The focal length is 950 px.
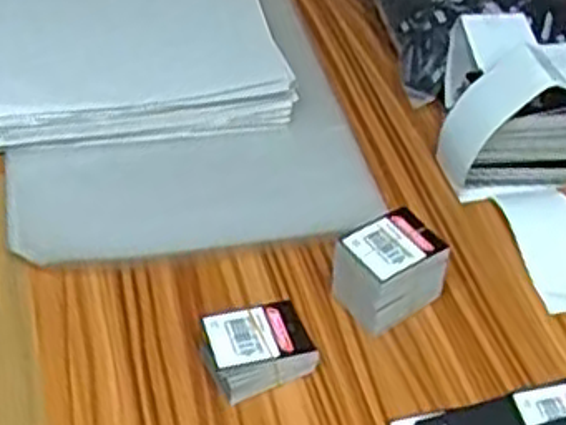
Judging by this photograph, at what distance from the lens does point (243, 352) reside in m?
0.496

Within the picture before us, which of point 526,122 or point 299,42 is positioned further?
point 299,42

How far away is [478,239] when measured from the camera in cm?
60.7

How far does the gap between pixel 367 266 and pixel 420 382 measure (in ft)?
0.229

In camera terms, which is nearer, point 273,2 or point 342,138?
point 342,138

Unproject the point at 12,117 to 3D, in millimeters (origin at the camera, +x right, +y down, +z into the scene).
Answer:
(-174, -62, 616)

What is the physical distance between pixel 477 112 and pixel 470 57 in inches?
2.59

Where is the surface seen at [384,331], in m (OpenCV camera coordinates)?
(0.057, 0.067, 0.541)

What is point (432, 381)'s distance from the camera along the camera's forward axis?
0.521 metres

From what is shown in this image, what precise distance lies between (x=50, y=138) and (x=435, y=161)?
0.259 m

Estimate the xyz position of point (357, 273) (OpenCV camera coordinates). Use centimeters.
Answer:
(4.1, 3.3, 52.0)

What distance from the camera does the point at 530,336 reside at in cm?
55.1

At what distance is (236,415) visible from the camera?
0.496m

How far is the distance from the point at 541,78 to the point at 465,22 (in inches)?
3.72

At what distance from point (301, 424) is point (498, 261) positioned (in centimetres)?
17.9

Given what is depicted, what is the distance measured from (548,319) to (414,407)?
0.111 m

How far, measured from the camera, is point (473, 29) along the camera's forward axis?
2.132 ft

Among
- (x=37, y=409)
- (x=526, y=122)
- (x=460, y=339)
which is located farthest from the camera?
(x=526, y=122)

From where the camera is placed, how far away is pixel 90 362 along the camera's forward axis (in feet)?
1.674

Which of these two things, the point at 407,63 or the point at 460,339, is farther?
the point at 407,63

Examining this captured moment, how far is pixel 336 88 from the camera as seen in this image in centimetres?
69.2

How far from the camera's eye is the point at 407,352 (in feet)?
1.758

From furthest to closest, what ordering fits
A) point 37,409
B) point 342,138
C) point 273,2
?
1. point 273,2
2. point 342,138
3. point 37,409
